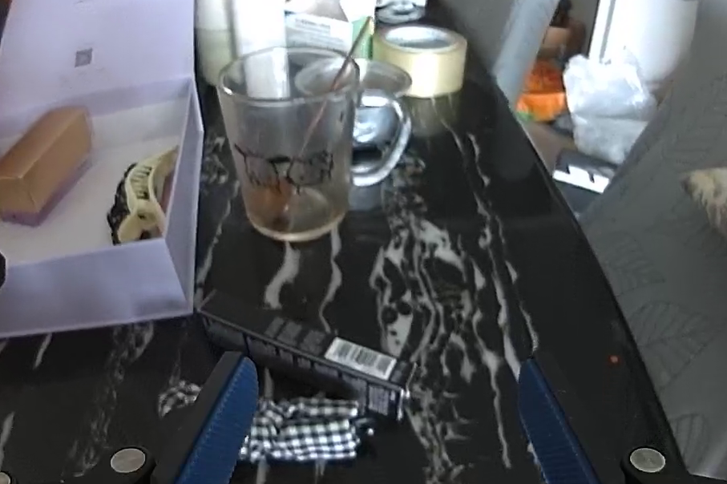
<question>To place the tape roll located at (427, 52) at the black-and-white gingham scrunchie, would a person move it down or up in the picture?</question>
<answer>down</answer>
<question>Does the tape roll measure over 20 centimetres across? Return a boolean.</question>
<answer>False</answer>
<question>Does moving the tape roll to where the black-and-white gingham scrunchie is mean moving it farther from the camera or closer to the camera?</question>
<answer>closer</answer>
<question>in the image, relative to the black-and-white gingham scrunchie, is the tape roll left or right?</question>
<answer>right</answer>
